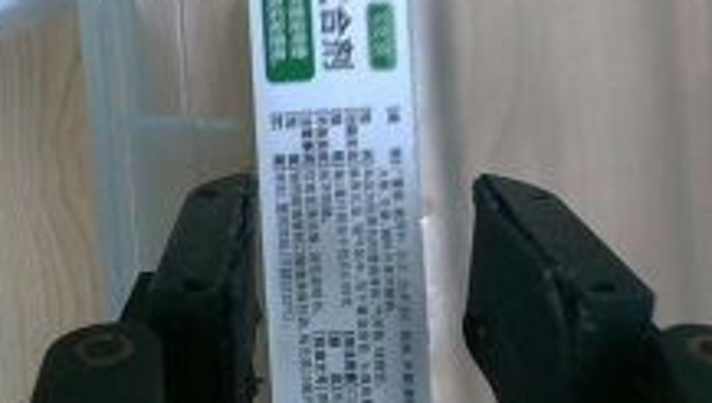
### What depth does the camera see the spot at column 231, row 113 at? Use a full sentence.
The spot at column 231, row 113 lies at roughly 0.211 m from the camera.

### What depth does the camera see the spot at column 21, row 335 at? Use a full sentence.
The spot at column 21, row 335 lies at roughly 0.203 m from the camera.

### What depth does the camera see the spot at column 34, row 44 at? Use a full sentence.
The spot at column 34, row 44 lies at roughly 0.203 m from the camera.

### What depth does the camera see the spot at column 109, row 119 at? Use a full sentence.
The spot at column 109, row 119 lies at roughly 0.206 m from the camera.

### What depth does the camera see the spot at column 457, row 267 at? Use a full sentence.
The spot at column 457, row 267 lies at roughly 0.221 m from the camera.

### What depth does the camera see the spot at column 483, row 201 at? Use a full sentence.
The spot at column 483, row 201 lies at roughly 0.099 m from the camera.

